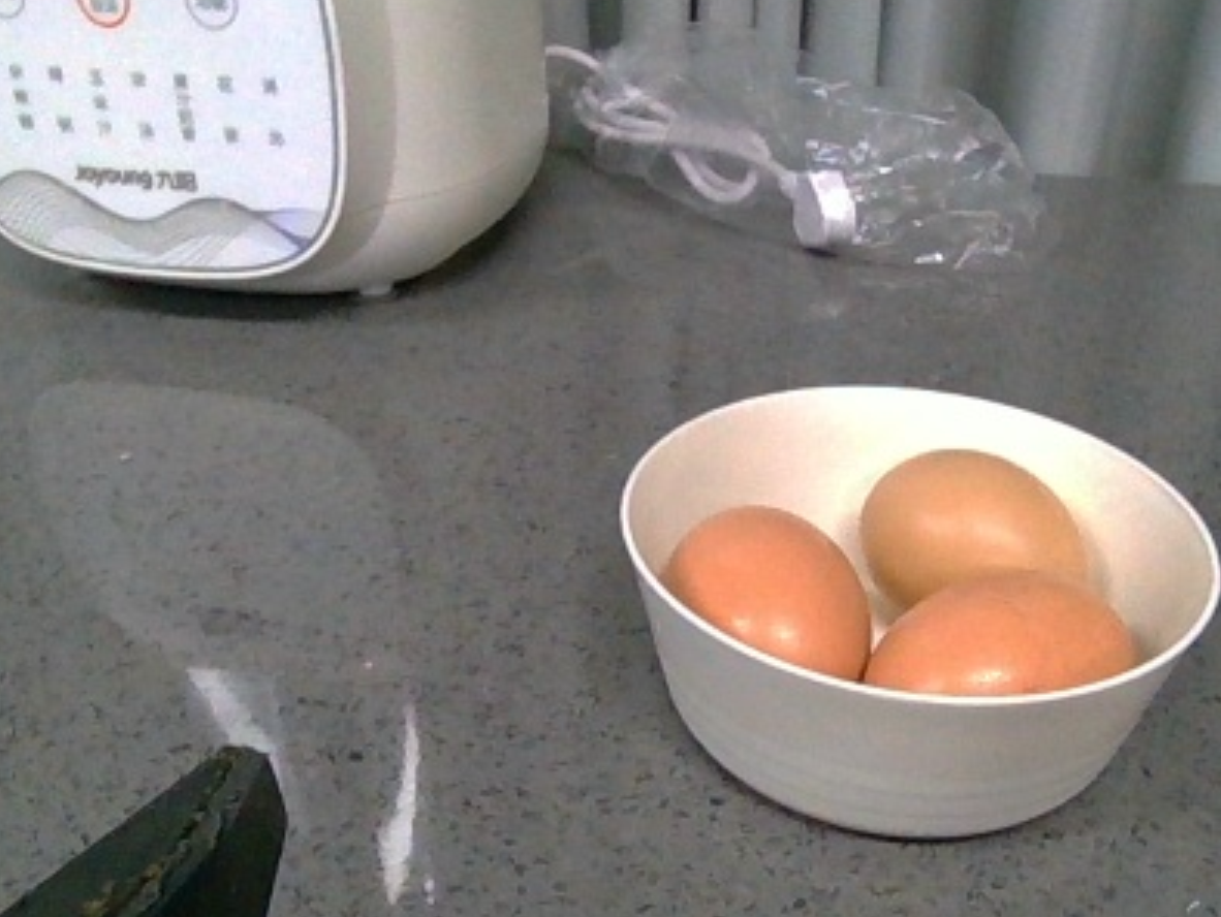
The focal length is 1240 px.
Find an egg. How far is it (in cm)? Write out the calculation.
Pixel: (757, 571)
Opposite edges: (687, 537), (870, 628)
Size in the image = √((870 - 687)² + (628 - 537)²) = 204 px
Actual size ≈ 4.2 cm
Depth = focal length · actual size / size in the image = 1240 · 4.2 / 204 = 25.5 cm
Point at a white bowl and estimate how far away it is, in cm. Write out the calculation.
Pixel: (859, 757)
Opposite edges: (649, 613), (1210, 613)
Size in the image = 1210 - 649 = 561 px
Actual size ≈ 10.3 cm
Depth = focal length · actual size / size in the image = 1240 · 10.3 / 561 = 22.8 cm
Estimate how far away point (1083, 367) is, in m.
0.432
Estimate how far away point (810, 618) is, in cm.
23.9
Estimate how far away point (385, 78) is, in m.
0.402
